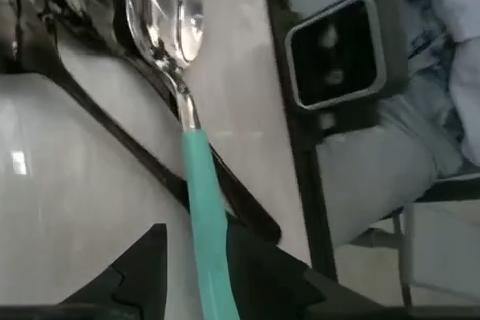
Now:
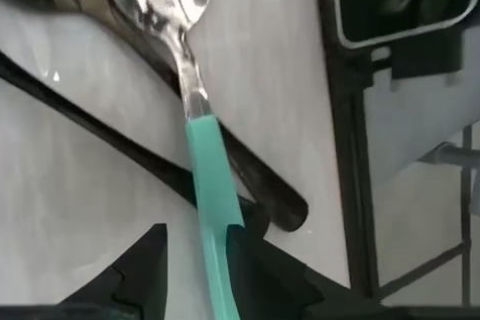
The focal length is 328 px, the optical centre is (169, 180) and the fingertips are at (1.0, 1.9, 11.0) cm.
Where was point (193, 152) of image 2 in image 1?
[187, 161]
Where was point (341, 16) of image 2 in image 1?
[297, 87]
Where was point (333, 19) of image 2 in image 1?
[291, 89]
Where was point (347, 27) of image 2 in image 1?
[302, 94]
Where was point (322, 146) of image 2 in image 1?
[288, 186]
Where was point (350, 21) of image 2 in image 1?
[304, 90]
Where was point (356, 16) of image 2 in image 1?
[309, 86]
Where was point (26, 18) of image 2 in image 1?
[80, 55]
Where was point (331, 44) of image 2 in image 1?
[290, 108]
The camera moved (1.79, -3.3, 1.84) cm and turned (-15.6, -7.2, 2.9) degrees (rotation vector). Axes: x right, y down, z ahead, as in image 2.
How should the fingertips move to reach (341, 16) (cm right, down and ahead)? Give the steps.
Match in image 1: (297, 87)
Lens distortion: small
With the camera's turn undone = (297, 87) rotated by (15.6, 7.2, -2.9) degrees = (361, -40)
Parallax in y = -40 - 16 = -56 px
Pixels from centre = -40 - 180 = -220 px
Depth = (focal length * move down - pixels from centre * move ahead) / parallax = (328 * (-3.3) - (-220) * 1.84) / (-56) = (-1082.4 - (-404.8)) / (-56) = -677.6 / (-56) = 12.1 cm
Right of the camera = (x - centre x) * depth / focal length = (341 - 169) * 12.1 / 328 = 6.3 cm
Down from the camera = (y - centre y) * depth / focal length = (16 - 180) * 12.1 / 328 = -6.0 cm
Offset = (right, down, depth) - fingertips = (6.3, -6.0, 12.1) - (1.0, 1.9, 11.0) = (5.3, -7.9, 1.1) cm
Between the fingers? no
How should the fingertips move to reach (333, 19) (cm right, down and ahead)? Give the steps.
Match in image 1: (291, 89)
Lens distortion: small
With the camera's turn undone = (291, 89) rotated by (15.6, 7.2, -2.9) degrees = (353, -37)
Parallax in y = -37 - 19 = -56 px
Pixels from centre = -37 - 180 = -217 px
Depth = (focal length * move down - pixels from centre * move ahead) / parallax = (328 * (-3.3) - (-217) * 1.84) / (-56) = (-1082.4 - (-399.28)) / (-56) = -683.12 / (-56) = 12.2 cm
Right of the camera = (x - centre x) * depth / focal length = (333 - 169) * 12.2 / 328 = 6.1 cm
Down from the camera = (y - centre y) * depth / focal length = (19 - 180) * 12.2 / 328 = -6.0 cm
Offset = (right, down, depth) - fingertips = (6.1, -6.0, 12.2) - (1.0, 1.9, 11.0) = (5.1, -7.9, 1.2) cm
Between the fingers? no
